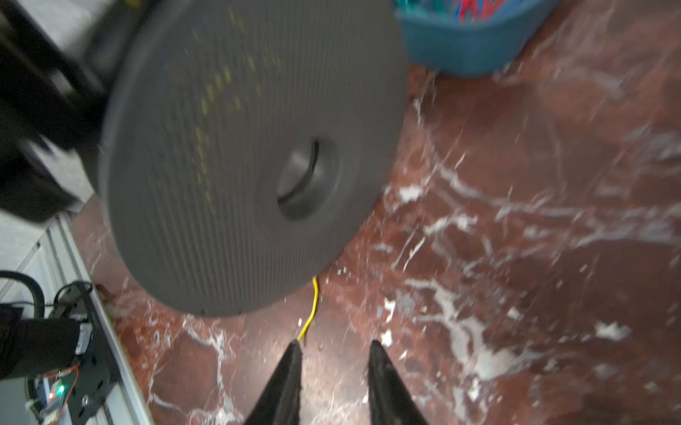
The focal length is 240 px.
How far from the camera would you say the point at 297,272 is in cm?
18.3

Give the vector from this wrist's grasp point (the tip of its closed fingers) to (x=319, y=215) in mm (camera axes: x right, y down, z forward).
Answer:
(-7, -49, 69)

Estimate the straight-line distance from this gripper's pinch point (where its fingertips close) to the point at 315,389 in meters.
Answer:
0.15

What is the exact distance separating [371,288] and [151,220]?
17.5 cm

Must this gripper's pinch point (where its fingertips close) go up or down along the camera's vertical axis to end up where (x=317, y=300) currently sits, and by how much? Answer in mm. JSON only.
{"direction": "down", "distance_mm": 28}

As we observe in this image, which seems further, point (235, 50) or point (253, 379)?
point (253, 379)

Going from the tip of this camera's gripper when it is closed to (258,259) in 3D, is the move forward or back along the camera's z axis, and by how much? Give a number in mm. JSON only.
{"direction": "forward", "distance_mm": 47}

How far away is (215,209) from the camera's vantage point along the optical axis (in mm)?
107

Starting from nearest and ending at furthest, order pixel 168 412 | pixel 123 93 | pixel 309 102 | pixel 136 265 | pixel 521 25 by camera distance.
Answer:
pixel 123 93 → pixel 136 265 → pixel 309 102 → pixel 521 25 → pixel 168 412

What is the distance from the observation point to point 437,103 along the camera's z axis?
25.3 cm

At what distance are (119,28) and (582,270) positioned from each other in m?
0.29

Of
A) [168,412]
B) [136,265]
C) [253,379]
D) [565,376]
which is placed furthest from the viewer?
[168,412]

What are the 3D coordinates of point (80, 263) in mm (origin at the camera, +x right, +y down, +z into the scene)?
(-434, 80, 414)

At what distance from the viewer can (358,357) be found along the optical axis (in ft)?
0.67

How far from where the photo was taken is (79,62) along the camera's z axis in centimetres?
10.1

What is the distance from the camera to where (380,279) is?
218 mm

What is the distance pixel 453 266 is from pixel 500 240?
4.1cm

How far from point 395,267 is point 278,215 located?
12.7 centimetres

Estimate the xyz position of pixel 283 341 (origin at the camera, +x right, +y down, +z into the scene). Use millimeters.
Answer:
(-47, 116, 233)

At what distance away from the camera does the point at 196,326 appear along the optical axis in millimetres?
278

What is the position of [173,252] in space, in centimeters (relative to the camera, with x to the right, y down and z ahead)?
(-6.7, 1.5, 10.2)

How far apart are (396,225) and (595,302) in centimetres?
14.1

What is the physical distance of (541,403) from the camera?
0.15m

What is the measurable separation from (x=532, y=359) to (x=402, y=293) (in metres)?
0.09

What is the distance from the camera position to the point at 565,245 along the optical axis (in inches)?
6.92

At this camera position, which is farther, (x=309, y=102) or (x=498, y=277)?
(x=498, y=277)

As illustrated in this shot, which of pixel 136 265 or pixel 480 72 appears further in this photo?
pixel 480 72
